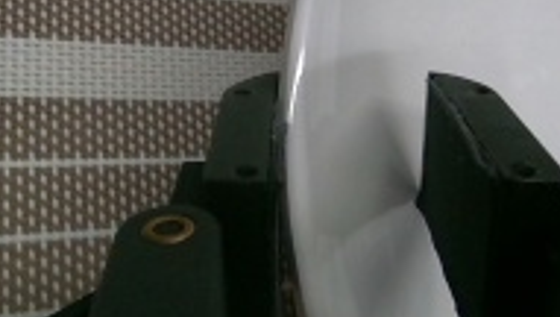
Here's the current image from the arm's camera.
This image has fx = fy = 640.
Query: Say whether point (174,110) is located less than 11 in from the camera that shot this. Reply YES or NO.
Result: YES
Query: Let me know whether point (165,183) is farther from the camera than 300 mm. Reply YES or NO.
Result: NO
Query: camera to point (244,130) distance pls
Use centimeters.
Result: about 8.7 cm
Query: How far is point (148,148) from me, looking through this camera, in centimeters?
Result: about 12.3 cm
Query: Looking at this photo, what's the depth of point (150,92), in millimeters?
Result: about 125 mm
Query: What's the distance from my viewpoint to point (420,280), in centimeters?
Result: about 10.1 cm
